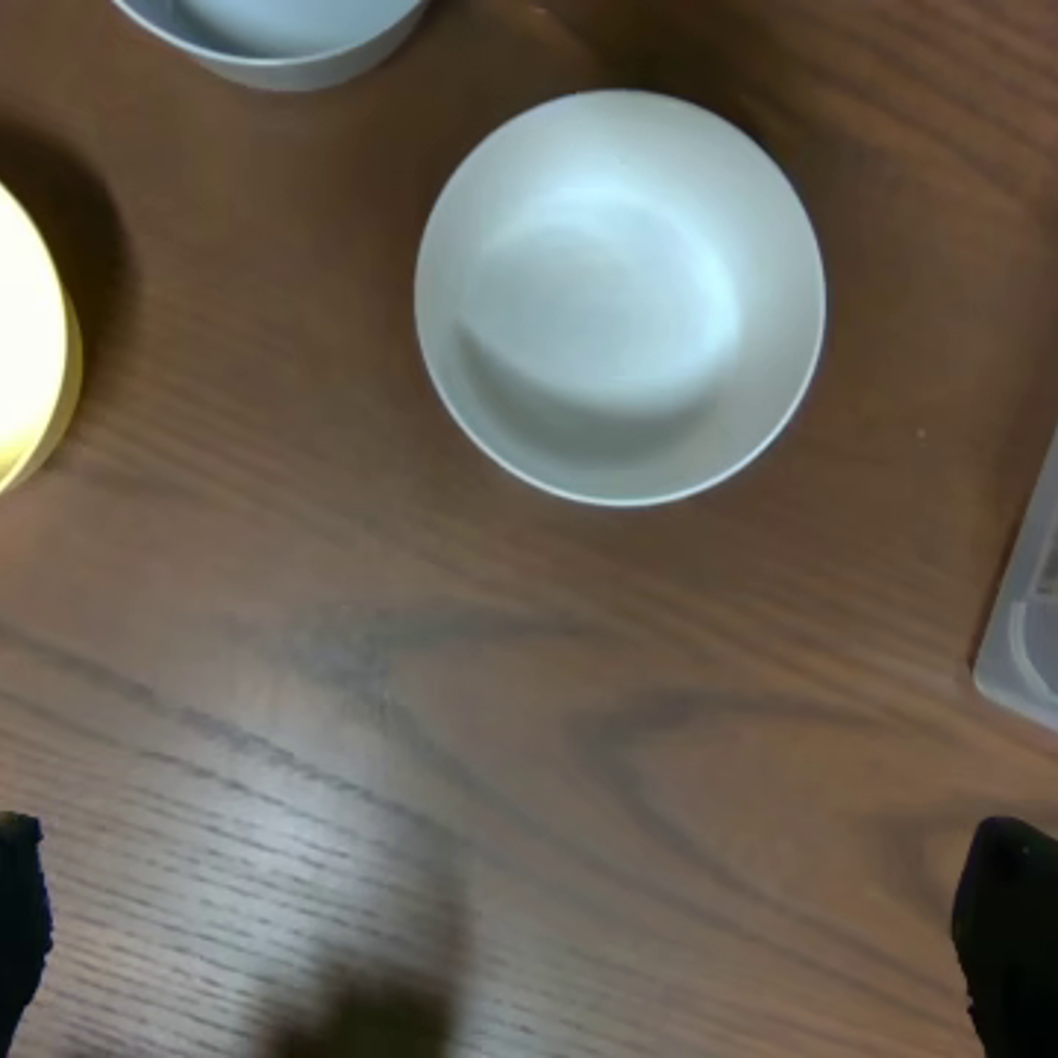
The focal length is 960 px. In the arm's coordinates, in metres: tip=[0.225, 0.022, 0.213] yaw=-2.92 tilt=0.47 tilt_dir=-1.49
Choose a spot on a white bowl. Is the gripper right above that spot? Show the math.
White bowl: at (621, 310)
Going straight down, the gripper lands at: (435, 639)
Offset right in the picture ≈ 0.061 m
Offset up in the picture ≈ 0.110 m
Picture right, in the arm's axes = (cos(yaw), sin(yaw)) = (cos(-2.92), sin(-2.92)) = (-0.976, -0.220)
Picture up, in the arm's axes = (-sin(yaw), cos(yaw)) = (0.220, -0.976)
Move = offset right · picture right + offset up · picture up = 0.061 · (-0.976, -0.220) + 0.110 · (0.220, -0.976) = (-0.035, -0.121) m
Goal = tip + move = (0.225, 0.022) + (-0.035, -0.121) = (0.190, -0.099) m
Distance to move = √((-0.035)² + (-0.121)²) = 0.126 m
Lined up (within 0.02 m)? 0.126 ≥ 0.02, so no
